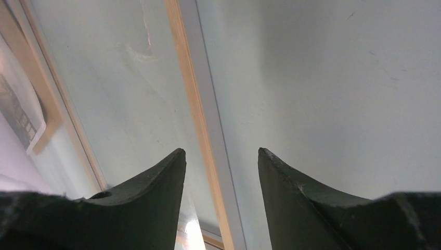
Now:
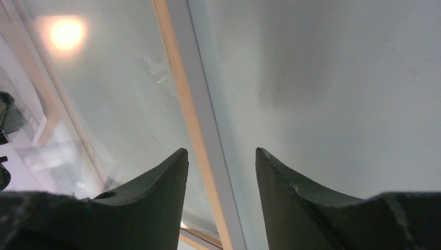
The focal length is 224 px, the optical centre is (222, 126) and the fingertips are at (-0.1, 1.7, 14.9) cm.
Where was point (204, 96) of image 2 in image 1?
[211, 101]
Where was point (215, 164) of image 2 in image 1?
[219, 165]
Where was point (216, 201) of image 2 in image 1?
[220, 201]
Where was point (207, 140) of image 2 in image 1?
[213, 142]
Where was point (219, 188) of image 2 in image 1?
[222, 189]
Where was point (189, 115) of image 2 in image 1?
[197, 118]
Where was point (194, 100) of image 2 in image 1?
[203, 104]
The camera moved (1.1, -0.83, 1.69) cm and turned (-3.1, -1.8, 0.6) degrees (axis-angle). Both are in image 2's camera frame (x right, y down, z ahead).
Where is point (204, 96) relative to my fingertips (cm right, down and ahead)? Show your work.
Match in image 1: (211, 101)
Lens distortion: small
Corrected for the turn = (211, 101) rotated by (3.1, 1.8, -0.6) degrees = (218, 89)
Parallax in x = 218 - 204 = 14 px
Pixels from centre = 218 - 222 = -4 px
Depth = (focal length × move right - pixels from centre × move ahead) / parallax = (224 × 1.1 - (-4) × 1.69) / 14 = (246.4 - (-6.76)) / 14 = 253.16 / 14 = 18.1 cm
Right of the camera = (x - centre x) × depth / focal length = (204 - 222) × 18.1 / 224 = -1.5 cm
Down from the camera = (y - centre y) × depth / focal length = (96 - 126) × 18.1 / 224 = -2.4 cm
Offset = (right, down, depth) - fingertips = (-1.5, -2.4, 18.1) - (-0.1, 1.7, 14.9) = (-1.4, -4.1, 3.2) cm
Would closing now pinch that exact spot? no
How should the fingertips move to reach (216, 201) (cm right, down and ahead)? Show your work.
Match in image 1: (220, 201)
Lens distortion: small
Corrected for the turn = (220, 201) rotated by (3.1, 1.8, -0.6) degrees = (228, 188)
Parallax in y = 188 - 201 = -13 px
Pixels from centre = 188 - 126 = 62 px
Depth = (focal length × move down - pixels from centre × move ahead) / parallax = (224 × (-0.83) - 62 × 1.69) / (-13) = (-185.92 - 104.78) / (-13) = -290.7 / (-13) = 22.4 cm
Right of the camera = (x - centre x) × depth / focal length = (216 - 222) × 22.4 / 224 = -0.6 cm
Down from the camera = (y - centre y) × depth / focal length = (201 - 126) × 22.4 / 224 = 7.5 cm
Offset = (right, down, depth) - fingertips = (-0.6, 7.5, 22.4) - (-0.1, 1.7, 14.9) = (-0.5, 5.8, 7.5) cm
Would closing now pinch that exact spot? no
